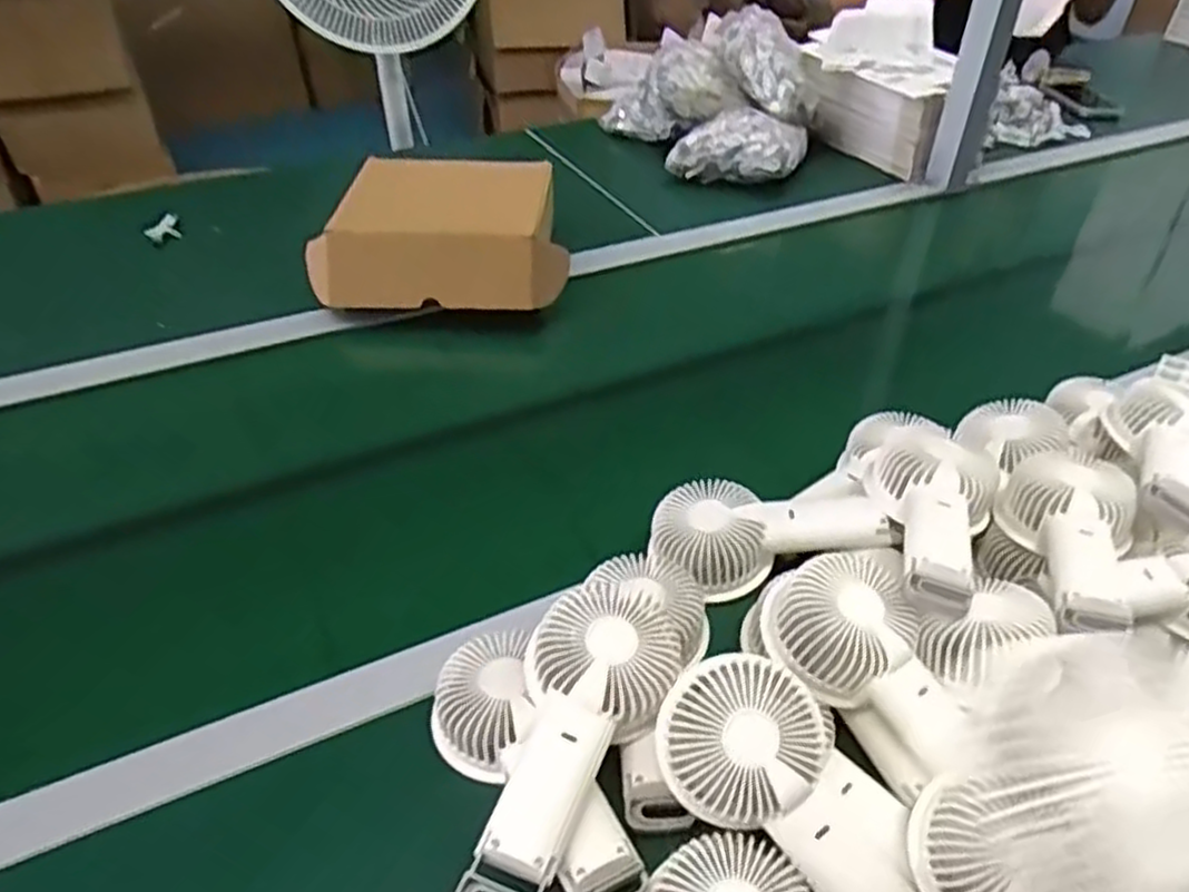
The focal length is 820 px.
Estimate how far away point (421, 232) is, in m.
0.806
